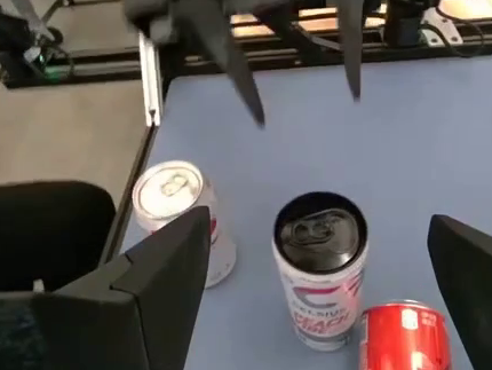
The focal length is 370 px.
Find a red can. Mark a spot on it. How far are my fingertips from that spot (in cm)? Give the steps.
Where the fingertips would meet: pixel (328, 231), depth ≈ 10.9 cm
Red can: pixel (405, 344), depth ≈ 26.3 cm
Ahead = object depth - fingertip depth = 26.3 - 10.9 = 15.4 cm
Right of the fingertips ≈ 7.0 cm
Down from the fingertips ≈ 10.7 cm
Total distance = √(ahead² + right² + down²) = √(15.4² + 7.0² + 10.7²) = 20.0 cm
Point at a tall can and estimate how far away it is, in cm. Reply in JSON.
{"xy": [320, 234], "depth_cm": 22.4}
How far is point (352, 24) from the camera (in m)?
0.229
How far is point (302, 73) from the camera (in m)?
0.581
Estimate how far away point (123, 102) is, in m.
1.861
